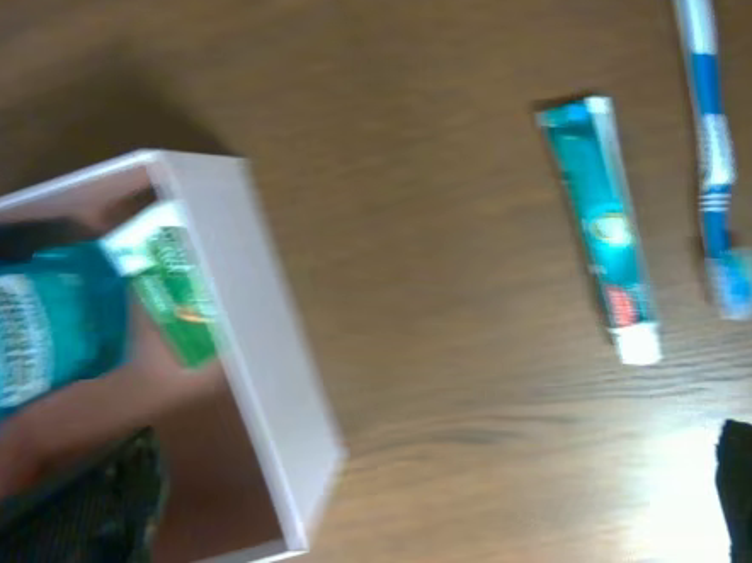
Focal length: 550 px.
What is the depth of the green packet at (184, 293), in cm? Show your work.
Physical size ≈ 7.8 cm
Endpoints: (133, 216), (213, 337)
Size in the image = √((213 - 133)² + (337 - 216)²) = 145 px
Distance = focal length × physical size / size in the image = 550 × 7.8 / 145 = 29.6 cm
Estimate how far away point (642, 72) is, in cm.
29.9
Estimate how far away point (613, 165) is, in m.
0.297
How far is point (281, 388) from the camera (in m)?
0.280
